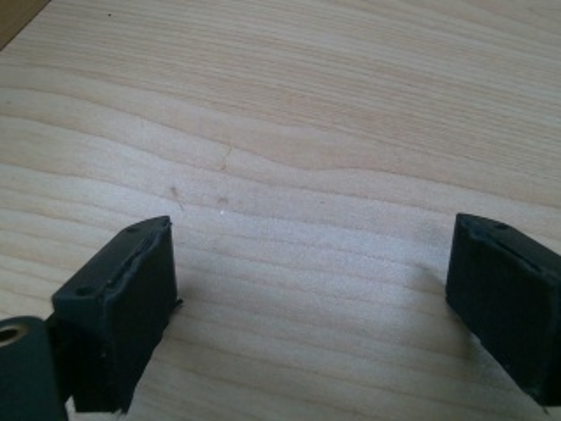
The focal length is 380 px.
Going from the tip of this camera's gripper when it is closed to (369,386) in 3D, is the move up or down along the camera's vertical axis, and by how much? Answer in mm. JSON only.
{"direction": "down", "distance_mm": 36}

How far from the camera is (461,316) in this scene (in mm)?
95

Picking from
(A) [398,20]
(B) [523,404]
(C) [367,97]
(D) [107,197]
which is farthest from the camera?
(A) [398,20]

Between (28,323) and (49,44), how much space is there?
0.140 meters

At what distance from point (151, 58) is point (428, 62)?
110 mm

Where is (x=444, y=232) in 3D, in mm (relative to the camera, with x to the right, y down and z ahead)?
(49, 7, 114)

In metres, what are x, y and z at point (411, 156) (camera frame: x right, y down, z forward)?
(0.044, -0.018, 0.127)

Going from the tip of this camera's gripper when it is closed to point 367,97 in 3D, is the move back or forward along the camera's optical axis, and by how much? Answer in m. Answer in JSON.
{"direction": "forward", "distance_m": 0.028}

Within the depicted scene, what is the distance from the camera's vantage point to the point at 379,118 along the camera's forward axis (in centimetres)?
13.5

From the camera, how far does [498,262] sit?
0.072 m

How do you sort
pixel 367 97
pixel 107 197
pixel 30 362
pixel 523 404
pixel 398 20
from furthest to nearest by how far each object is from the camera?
pixel 398 20
pixel 367 97
pixel 107 197
pixel 523 404
pixel 30 362

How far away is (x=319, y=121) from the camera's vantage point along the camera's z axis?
0.134 meters

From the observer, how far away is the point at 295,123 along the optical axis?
0.438ft

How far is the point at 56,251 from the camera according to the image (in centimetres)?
10.9

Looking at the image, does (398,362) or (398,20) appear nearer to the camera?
(398,362)

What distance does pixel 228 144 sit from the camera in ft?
0.424

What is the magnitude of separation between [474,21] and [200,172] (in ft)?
0.442

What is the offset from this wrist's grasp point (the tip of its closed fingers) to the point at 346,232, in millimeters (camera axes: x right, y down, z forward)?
(11, 0, 1)

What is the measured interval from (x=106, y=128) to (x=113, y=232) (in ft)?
0.137

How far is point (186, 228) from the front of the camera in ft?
0.372

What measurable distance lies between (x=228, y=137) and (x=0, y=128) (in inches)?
3.15

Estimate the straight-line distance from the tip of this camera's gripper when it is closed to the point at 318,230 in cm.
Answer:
0.3

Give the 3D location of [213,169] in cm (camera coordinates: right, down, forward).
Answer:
(-2.2, -1.3, 12.4)

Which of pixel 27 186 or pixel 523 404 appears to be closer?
pixel 523 404

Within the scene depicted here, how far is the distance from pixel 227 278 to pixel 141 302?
38 mm

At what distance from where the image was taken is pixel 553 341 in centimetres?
6.0

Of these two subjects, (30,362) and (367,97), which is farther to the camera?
(367,97)
